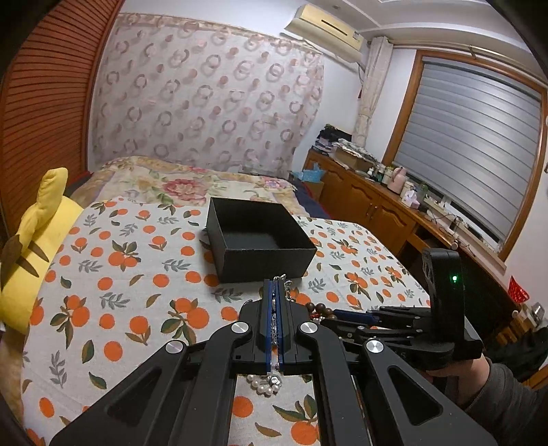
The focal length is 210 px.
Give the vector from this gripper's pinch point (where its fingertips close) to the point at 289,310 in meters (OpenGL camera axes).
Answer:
(0.008, -0.001, 0.036)

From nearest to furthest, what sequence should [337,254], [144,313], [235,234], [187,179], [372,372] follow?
[372,372] → [144,313] → [235,234] → [337,254] → [187,179]

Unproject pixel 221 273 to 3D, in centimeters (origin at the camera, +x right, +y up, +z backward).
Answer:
(-6.3, -4.8, -24.5)

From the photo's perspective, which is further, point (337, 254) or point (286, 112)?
point (286, 112)

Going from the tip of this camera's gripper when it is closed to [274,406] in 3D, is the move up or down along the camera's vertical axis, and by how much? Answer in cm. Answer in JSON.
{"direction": "down", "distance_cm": 12.2}

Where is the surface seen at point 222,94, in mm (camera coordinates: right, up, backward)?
(-490, 1315, -1644)

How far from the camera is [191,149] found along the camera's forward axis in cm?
185.0

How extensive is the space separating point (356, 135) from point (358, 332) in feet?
7.597

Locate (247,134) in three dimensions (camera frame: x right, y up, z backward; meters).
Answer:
(-0.264, 1.006, -1.968)

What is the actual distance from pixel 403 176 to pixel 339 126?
1085 millimetres

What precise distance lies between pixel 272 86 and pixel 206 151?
93.8 centimetres

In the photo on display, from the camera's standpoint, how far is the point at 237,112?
70.76 inches

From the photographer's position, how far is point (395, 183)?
1.582 meters

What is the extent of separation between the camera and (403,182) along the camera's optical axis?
1.544 metres

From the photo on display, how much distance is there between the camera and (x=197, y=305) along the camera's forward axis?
0.708ft

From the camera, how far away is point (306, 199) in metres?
1.420

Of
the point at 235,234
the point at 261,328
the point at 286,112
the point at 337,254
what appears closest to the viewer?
the point at 261,328

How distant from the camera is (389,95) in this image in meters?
1.665

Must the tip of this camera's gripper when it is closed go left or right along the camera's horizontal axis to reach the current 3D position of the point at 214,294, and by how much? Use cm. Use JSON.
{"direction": "left", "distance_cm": 7.0}

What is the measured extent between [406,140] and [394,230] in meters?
1.066

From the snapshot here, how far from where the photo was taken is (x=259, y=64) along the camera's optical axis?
5.112 ft

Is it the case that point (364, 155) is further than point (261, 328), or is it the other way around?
point (364, 155)

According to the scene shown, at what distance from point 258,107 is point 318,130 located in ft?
2.505

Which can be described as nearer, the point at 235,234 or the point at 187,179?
the point at 235,234

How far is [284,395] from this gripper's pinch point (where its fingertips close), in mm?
122

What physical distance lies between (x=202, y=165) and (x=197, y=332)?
6.813ft

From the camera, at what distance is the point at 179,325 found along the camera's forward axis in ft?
0.614
